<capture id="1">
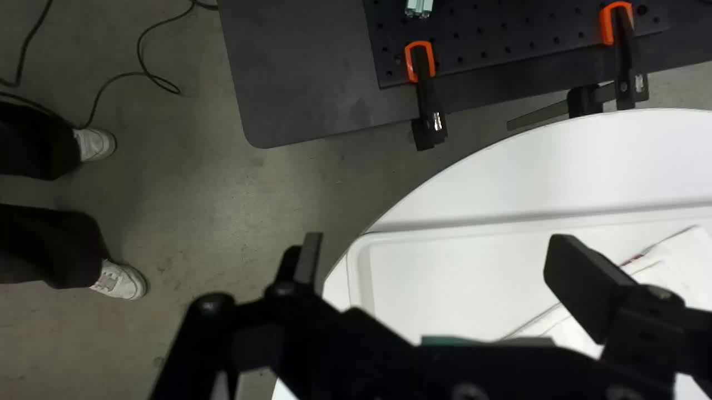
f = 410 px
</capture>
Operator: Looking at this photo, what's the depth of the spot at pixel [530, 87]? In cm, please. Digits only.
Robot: 46.7
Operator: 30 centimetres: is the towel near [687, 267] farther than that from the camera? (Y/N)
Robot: Y
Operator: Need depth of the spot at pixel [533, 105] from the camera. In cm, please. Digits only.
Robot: 122.9
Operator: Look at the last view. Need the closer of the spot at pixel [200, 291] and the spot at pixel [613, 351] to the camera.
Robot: spot at pixel [613, 351]
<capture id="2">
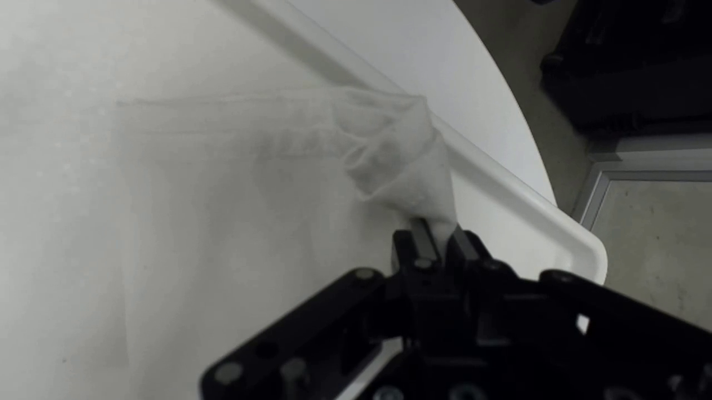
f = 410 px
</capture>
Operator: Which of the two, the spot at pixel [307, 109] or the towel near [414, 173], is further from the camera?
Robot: spot at pixel [307, 109]
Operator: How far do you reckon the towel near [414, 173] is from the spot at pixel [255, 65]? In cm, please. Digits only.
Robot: 13.6
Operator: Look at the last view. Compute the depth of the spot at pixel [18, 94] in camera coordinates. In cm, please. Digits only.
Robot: 19.9
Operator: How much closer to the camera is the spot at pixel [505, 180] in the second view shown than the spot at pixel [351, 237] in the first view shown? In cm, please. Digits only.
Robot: 98.3
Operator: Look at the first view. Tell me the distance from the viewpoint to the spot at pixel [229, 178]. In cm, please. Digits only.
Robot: 128.9
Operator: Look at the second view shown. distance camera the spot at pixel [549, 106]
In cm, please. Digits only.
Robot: 142.8
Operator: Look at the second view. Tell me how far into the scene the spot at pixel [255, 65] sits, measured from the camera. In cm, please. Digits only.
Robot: 24.9
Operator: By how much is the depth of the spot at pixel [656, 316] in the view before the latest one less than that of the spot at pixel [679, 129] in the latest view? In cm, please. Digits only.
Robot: 110.9
